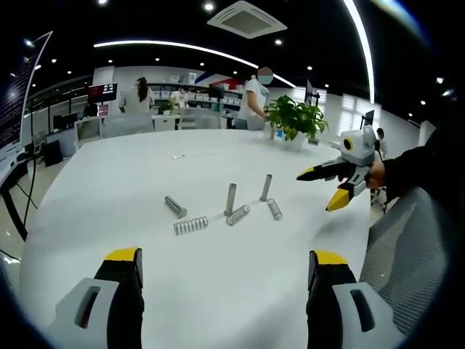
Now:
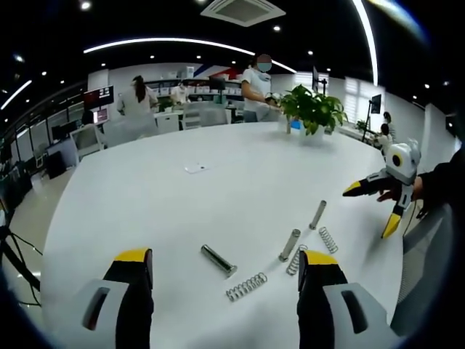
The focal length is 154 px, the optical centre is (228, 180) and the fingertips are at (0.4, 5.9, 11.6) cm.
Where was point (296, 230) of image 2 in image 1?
[233, 184]
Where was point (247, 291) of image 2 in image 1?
[190, 230]
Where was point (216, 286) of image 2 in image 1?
[168, 223]
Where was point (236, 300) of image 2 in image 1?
[180, 234]
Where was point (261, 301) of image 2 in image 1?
[201, 238]
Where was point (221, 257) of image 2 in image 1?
[176, 202]
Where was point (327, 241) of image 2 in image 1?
[273, 209]
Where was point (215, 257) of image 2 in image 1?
[172, 202]
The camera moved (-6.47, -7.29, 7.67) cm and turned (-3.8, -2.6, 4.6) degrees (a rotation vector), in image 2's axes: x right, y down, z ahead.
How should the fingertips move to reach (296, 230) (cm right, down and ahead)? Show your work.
Match in image 1: (233, 184)
Lens distortion: too large to triangulate
Depth ≈ 16.9 cm
Right of the camera ≈ 8.2 cm
Down from the camera ≈ 6.1 cm
From the fingertips = (right, down, depth) - fingertips = (8.2, 6.1, 16.9) - (0.4, 5.9, 11.6) = (7.8, 0.2, 5.3) cm
If I closed now, would that point be between the fingertips? no
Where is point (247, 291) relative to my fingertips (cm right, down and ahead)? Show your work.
Match in image 1: (190, 230)
Lens distortion: too large to triangulate
Depth ≈ 15.2 cm
Right of the camera ≈ 2.3 cm
Down from the camera ≈ 13.6 cm
From the fingertips = (right, down, depth) - fingertips = (2.3, 13.6, 15.2) - (0.4, 5.9, 11.6) = (1.9, 7.7, 3.6) cm
If I closed now, would that point be between the fingertips? no
